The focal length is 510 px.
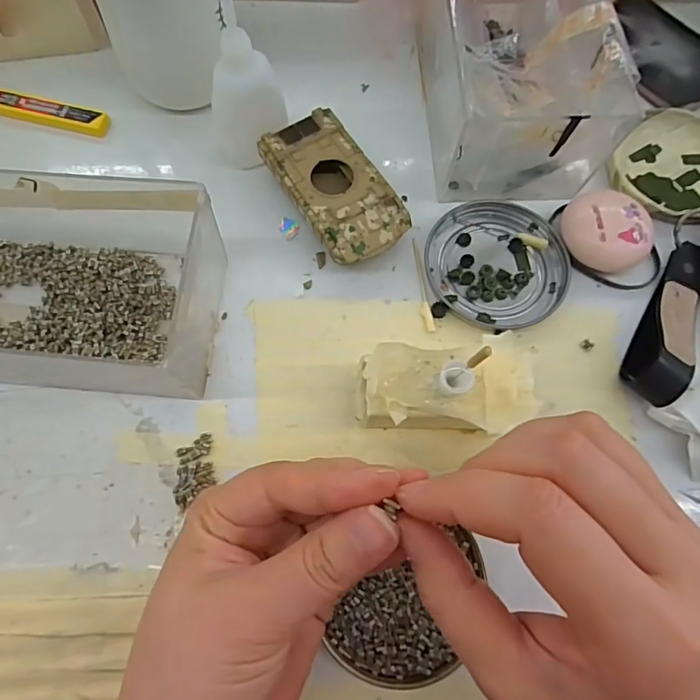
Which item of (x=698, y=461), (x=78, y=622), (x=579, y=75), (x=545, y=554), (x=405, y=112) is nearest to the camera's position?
(x=545, y=554)

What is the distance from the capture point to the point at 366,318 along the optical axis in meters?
0.284

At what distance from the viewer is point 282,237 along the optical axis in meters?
0.300

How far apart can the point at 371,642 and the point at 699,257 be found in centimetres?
26.8

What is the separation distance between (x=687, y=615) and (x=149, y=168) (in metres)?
0.330

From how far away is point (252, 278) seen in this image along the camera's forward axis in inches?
11.30

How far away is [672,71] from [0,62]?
464 mm

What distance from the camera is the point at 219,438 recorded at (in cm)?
26.0

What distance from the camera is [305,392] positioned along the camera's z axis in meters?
0.269

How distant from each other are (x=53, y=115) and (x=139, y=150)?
5.8cm

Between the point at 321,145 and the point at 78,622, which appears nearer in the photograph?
the point at 78,622

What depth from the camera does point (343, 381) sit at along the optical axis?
0.272 metres

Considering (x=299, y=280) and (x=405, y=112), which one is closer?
(x=299, y=280)

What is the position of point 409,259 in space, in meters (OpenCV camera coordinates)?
(0.035, -0.054, 0.295)

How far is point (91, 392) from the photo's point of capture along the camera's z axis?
0.265m

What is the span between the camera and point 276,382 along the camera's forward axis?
270 millimetres

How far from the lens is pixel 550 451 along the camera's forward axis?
14.7 centimetres

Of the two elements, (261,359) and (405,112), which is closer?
(261,359)

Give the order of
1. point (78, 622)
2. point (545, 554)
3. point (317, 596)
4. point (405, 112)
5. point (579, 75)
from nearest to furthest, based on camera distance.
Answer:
1. point (545, 554)
2. point (317, 596)
3. point (78, 622)
4. point (579, 75)
5. point (405, 112)

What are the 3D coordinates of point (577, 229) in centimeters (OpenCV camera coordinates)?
(12.7, -6.8, 28.6)

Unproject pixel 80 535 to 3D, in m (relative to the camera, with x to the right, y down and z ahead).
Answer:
(-0.130, 0.089, 0.245)

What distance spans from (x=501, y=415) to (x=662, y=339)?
0.318 ft

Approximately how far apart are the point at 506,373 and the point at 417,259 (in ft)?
0.294
